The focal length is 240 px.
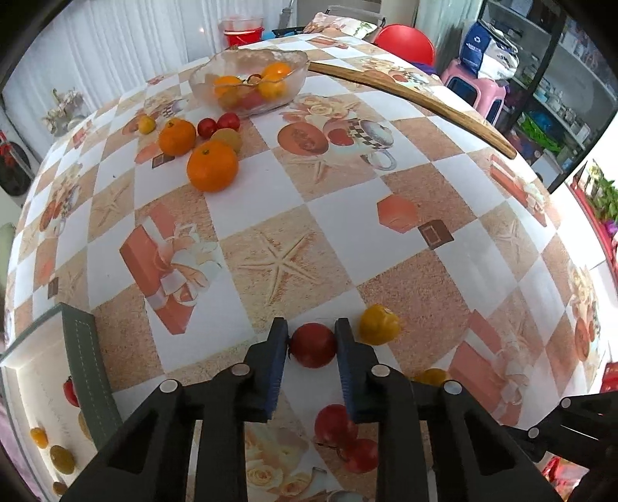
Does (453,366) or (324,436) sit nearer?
(324,436)

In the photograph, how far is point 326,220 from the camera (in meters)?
0.156

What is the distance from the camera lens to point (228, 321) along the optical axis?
128 mm

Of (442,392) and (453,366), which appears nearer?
(442,392)

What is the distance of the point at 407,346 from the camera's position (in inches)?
4.94

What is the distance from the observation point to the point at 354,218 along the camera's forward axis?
0.157 metres

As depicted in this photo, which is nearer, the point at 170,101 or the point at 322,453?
the point at 322,453

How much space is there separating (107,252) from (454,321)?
0.264m

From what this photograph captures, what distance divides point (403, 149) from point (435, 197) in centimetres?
5.8

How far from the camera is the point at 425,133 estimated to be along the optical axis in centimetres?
20.4

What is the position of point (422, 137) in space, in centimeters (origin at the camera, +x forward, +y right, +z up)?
(20.1, 11.4, 13.0)

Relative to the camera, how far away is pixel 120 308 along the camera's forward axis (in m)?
0.126

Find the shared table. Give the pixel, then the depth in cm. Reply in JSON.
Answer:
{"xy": [347, 216], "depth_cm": 15.8}

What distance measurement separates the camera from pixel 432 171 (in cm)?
18.1

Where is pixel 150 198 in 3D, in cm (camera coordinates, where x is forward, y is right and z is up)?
(16.3, -13.6, 5.5)

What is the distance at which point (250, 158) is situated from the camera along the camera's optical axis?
0.584 feet

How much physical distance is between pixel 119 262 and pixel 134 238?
0.075 feet

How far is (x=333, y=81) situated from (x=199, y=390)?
1.107 ft
